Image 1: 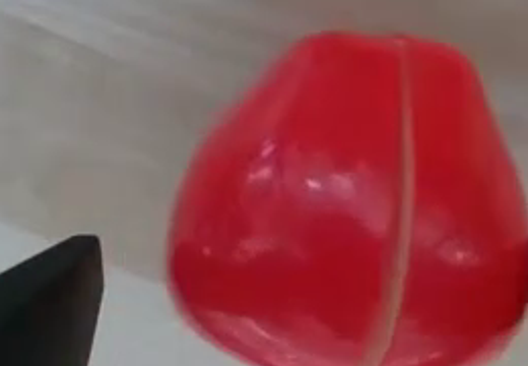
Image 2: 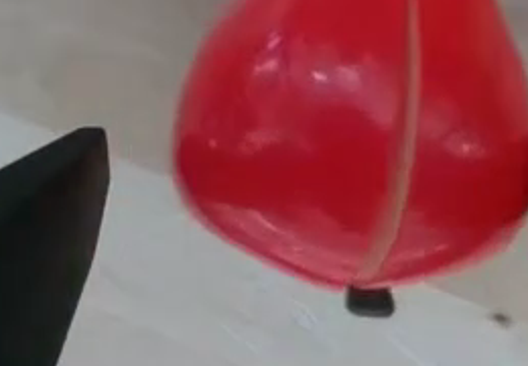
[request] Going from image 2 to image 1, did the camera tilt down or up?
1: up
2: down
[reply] 1
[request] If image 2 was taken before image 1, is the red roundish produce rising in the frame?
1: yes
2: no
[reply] 2
